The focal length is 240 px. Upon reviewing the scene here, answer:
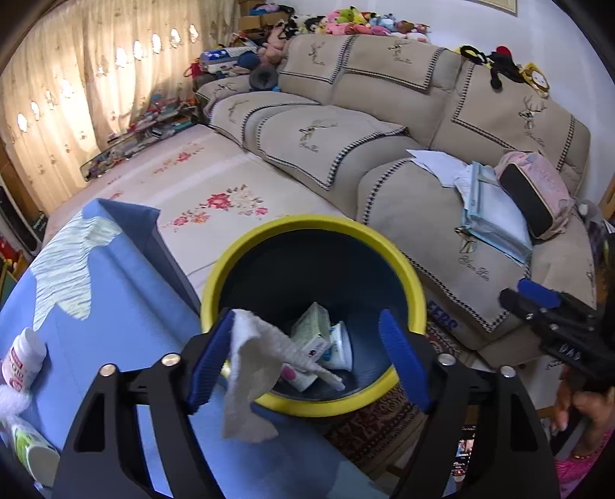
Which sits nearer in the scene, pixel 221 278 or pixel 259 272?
pixel 221 278

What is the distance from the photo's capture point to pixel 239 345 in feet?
0.344

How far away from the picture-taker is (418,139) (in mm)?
1011

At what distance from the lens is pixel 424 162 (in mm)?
751

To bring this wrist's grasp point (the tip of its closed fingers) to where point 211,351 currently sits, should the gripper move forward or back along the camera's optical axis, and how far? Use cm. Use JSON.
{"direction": "back", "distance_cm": 5.1}

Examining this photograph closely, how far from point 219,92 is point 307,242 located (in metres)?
1.770

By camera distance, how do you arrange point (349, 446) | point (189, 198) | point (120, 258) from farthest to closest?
point (189, 198), point (349, 446), point (120, 258)

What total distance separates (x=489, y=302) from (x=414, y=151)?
64.3cm

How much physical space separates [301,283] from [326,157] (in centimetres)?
65.7

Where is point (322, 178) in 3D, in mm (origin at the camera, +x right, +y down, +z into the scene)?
(67, -295, 906)

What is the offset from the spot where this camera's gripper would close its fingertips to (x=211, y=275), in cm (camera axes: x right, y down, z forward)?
(-10.0, -1.1, 11.0)

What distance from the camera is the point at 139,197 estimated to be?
1154 mm

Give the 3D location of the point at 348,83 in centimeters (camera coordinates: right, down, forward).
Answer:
(26.7, -104.6, 117.3)

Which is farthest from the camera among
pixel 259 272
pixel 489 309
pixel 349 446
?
pixel 349 446

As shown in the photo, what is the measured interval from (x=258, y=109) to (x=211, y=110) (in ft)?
2.011

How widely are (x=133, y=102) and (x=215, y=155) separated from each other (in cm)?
144.8

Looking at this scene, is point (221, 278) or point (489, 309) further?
point (489, 309)

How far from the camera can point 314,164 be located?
2.985 feet

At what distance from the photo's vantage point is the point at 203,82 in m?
1.501

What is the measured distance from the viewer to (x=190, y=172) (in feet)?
4.156

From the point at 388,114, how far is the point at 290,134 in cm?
55.9

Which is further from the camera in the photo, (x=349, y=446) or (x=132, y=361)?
(x=349, y=446)

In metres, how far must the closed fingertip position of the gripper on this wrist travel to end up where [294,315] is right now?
0.288

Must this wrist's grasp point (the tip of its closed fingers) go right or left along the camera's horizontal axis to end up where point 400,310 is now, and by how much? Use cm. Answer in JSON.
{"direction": "right", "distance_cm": 11.0}

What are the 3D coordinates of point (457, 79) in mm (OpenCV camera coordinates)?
(760, -868, 754)

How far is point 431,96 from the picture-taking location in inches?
34.22

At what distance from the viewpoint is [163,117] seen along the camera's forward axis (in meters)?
1.648
